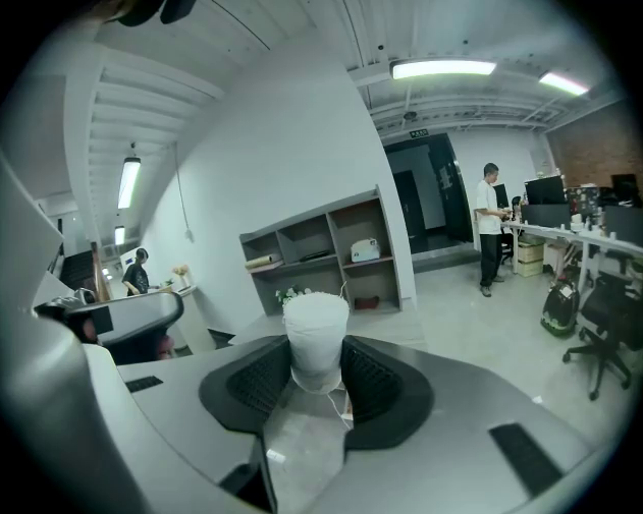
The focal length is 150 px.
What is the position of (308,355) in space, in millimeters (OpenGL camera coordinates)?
(-9, -68, -94)

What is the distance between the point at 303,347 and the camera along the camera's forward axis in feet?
0.307

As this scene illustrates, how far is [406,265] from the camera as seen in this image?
730 millimetres

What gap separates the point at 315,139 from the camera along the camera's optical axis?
737 millimetres

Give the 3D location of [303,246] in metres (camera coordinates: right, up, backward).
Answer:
(-0.111, 0.061, -0.920)

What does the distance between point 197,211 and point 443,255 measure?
3905 mm

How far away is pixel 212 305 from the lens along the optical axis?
1.499m

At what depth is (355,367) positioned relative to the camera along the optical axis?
0.276ft

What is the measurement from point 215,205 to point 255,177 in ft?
1.664

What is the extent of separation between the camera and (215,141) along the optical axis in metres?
0.991

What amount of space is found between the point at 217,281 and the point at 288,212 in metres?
1.070

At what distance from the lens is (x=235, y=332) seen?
143.6 centimetres

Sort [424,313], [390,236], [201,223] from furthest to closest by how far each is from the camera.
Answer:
[424,313], [201,223], [390,236]

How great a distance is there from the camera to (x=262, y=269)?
87.3 cm

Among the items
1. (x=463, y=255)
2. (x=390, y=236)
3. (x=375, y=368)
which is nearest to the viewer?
(x=375, y=368)

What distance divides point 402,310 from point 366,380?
717 millimetres

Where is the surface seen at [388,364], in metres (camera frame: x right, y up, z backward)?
(0.032, -0.052, -0.061)

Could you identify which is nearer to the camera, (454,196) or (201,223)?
(201,223)

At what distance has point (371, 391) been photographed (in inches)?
2.60

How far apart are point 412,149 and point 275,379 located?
4.525 metres

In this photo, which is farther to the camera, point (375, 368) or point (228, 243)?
point (228, 243)

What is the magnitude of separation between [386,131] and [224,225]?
10.529 ft
